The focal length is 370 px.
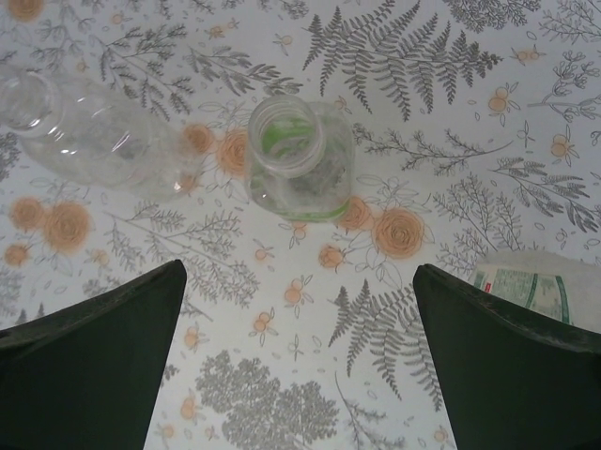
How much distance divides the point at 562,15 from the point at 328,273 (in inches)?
10.85

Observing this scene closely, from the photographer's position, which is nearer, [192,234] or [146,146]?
[146,146]

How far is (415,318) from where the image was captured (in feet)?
0.95

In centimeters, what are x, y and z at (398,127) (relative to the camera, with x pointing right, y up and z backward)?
(7.8, 7.9, -29.9)

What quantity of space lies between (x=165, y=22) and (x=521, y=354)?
369 mm

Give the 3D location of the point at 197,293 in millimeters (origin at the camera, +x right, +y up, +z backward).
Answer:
(-89, -60, -312)

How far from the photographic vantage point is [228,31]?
1.056ft

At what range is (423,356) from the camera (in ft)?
0.94

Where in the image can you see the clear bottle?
[85,131]

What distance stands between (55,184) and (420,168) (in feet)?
1.06

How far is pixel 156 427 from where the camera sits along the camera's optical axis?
0.31 m

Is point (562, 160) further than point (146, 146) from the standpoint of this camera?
Yes

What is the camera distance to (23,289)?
333 mm

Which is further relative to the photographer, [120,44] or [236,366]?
[120,44]

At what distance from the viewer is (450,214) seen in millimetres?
291

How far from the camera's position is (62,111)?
18.1 cm

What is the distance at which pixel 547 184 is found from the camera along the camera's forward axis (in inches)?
11.15

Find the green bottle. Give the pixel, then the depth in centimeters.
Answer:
(299, 155), 16.1 centimeters

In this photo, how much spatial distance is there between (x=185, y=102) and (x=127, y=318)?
0.866 feet
